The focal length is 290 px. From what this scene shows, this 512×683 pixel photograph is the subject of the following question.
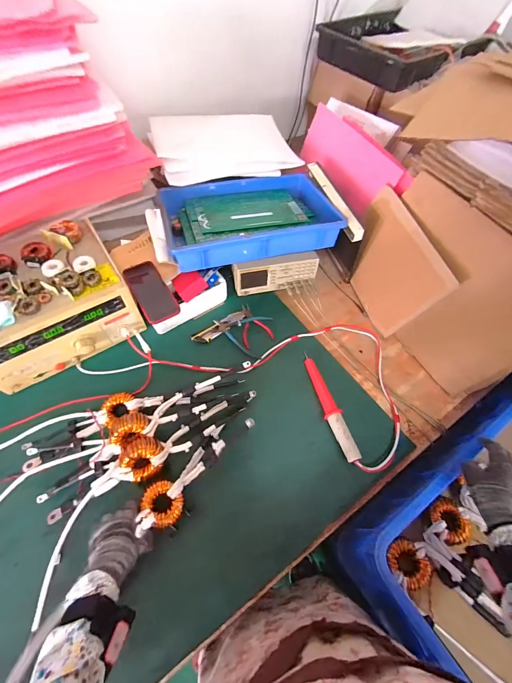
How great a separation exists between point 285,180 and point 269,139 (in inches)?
6.81

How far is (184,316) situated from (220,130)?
23.66 inches

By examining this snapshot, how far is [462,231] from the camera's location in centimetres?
65.1

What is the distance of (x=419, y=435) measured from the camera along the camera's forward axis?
2.100ft

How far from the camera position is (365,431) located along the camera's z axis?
0.640m

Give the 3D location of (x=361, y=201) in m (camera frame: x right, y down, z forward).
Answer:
(0.306, -0.407, 0.842)

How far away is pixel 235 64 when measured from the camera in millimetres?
1028

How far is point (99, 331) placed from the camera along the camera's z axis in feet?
2.081

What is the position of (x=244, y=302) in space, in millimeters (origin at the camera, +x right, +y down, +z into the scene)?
(-31, -105, 790)

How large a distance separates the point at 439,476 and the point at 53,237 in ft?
2.896

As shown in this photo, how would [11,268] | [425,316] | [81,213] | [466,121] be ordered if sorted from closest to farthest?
[466,121], [11,268], [81,213], [425,316]

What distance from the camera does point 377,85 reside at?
0.904 m

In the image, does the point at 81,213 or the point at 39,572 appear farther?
the point at 81,213

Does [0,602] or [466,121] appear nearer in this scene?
[0,602]

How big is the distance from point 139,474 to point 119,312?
337mm

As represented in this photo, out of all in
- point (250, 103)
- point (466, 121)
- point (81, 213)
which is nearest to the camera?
point (466, 121)

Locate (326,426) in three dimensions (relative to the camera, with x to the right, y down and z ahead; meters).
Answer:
(0.155, 0.186, 0.638)

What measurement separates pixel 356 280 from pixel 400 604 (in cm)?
71.2

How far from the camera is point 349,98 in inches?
39.71

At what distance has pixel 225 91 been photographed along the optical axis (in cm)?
108.9

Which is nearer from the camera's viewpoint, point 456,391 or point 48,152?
point 48,152

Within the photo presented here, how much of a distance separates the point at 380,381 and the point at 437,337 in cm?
20.5

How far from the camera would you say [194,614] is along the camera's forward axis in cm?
47.1
